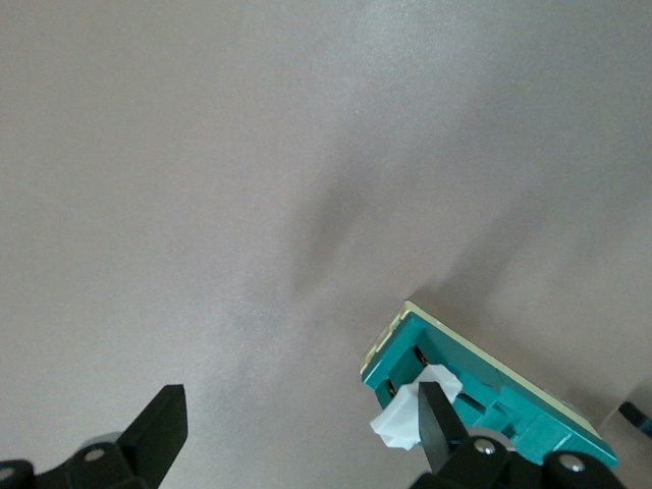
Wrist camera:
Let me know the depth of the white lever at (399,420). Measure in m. 0.164 meters
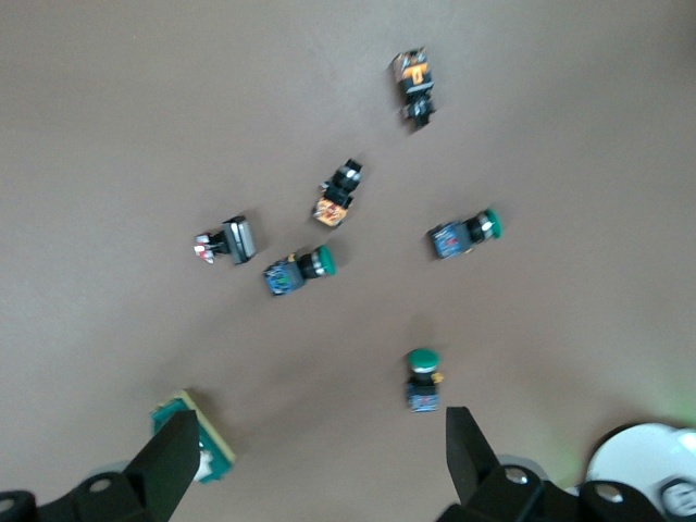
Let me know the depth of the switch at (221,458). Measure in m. 0.537 meters
